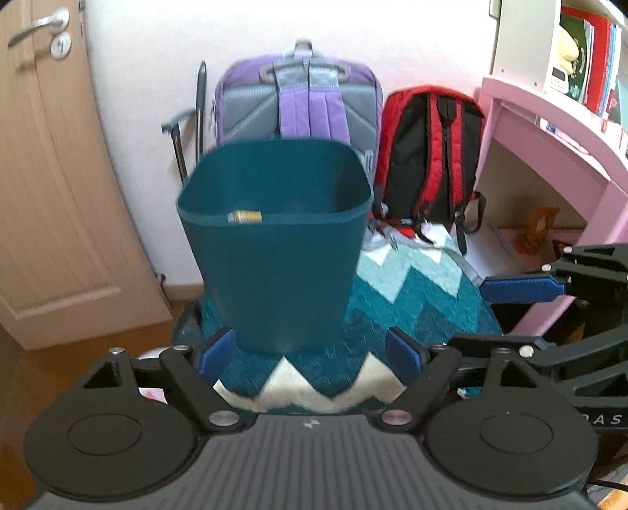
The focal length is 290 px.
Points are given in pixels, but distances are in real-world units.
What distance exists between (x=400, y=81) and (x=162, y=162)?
624 mm

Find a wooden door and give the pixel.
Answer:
(43,177)

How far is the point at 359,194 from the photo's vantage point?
0.370 m

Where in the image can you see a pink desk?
[557, 157]

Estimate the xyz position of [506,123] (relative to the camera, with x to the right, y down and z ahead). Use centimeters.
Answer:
(47.5, -33.4, 53.9)

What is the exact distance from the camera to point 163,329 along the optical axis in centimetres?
93.8

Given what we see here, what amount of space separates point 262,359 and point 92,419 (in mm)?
442

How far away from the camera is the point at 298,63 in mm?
401

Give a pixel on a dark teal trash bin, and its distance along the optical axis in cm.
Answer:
(275, 251), 29.9 cm

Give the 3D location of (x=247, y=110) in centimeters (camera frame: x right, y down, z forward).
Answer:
(-10.8, -25.6, 44.7)

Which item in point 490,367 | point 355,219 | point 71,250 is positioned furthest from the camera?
point 71,250

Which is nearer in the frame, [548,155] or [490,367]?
[490,367]

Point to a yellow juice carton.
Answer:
(244, 217)

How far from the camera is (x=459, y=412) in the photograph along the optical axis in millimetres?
57

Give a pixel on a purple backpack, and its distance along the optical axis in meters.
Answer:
(298,102), 0.437 meters

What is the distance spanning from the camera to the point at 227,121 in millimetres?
457

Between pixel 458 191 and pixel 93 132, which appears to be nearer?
pixel 93 132

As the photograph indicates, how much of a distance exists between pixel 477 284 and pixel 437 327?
16.8 centimetres

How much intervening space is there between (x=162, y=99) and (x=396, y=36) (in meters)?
0.558

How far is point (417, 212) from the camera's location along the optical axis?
674 millimetres

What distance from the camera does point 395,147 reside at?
0.615 m

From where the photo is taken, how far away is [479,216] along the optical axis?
2.239 ft
